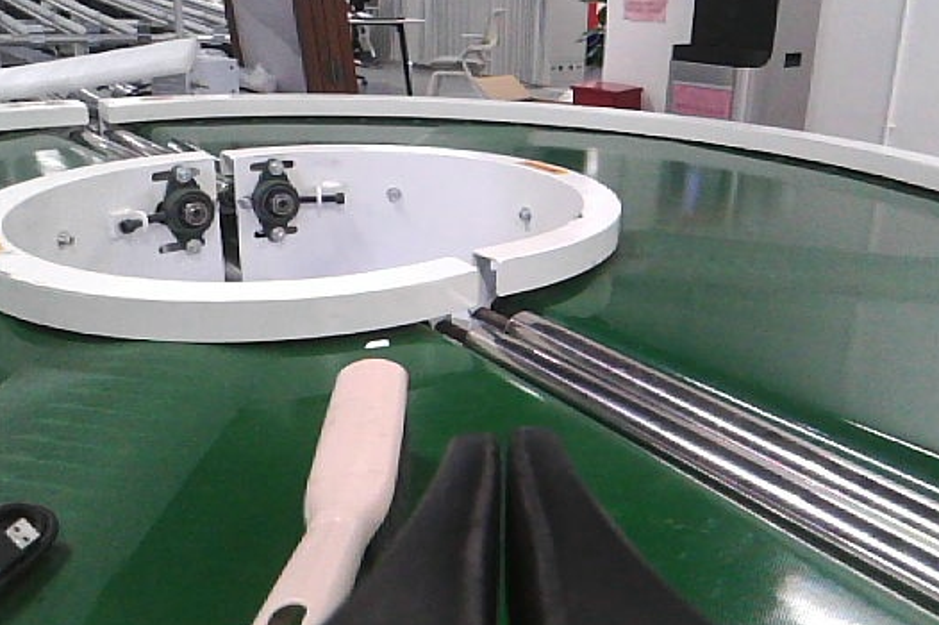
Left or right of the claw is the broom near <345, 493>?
left
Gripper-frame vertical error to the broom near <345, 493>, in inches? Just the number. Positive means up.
-5.5
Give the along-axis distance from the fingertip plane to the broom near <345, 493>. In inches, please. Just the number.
7.8
